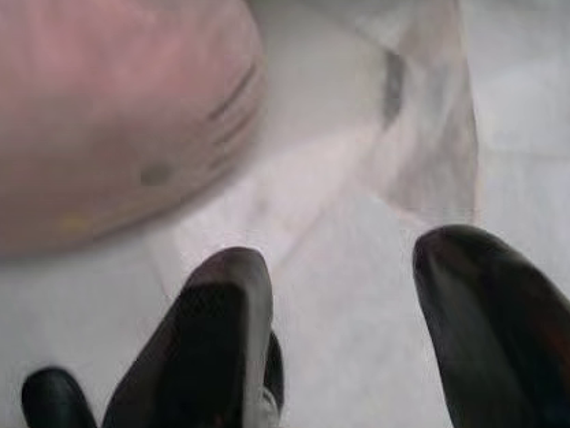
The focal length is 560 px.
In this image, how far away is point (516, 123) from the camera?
2.192ft

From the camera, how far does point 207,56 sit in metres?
0.452

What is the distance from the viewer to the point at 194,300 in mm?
73

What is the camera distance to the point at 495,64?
67.6cm

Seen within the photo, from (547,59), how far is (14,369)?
73.3 centimetres

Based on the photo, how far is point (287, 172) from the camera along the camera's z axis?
0.649 m

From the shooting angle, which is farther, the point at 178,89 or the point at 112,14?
the point at 178,89

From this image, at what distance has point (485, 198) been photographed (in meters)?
0.658

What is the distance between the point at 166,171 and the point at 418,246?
0.515m

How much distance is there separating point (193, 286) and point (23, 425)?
0.649 meters

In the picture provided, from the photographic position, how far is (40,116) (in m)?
0.431

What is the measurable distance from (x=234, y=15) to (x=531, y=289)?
0.420 metres

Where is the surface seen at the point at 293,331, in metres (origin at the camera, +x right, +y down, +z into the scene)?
(0.009, 0.136, 0.629)

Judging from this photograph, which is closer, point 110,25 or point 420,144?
point 110,25

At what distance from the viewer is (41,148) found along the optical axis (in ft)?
1.526

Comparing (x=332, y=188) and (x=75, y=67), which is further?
(x=332, y=188)

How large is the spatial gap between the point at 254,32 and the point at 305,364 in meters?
0.362

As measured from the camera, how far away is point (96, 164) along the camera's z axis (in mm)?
522

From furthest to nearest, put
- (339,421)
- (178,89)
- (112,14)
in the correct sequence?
(339,421) → (178,89) → (112,14)

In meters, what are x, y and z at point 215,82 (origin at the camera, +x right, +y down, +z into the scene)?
(-0.062, -0.116, 0.491)

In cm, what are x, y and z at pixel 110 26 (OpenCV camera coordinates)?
(-12.4, -13.2, 38.9)

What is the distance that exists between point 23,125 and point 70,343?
0.291 meters

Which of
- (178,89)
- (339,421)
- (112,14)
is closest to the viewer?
(112,14)
